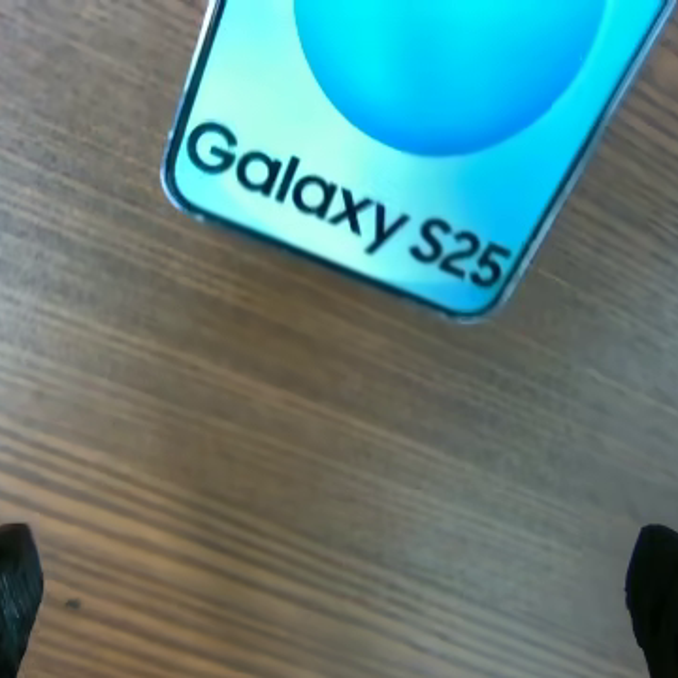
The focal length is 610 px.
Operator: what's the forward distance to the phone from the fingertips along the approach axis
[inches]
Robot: 1.7
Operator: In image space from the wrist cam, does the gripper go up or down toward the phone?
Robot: up
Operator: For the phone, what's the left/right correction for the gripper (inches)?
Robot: 0.4 right
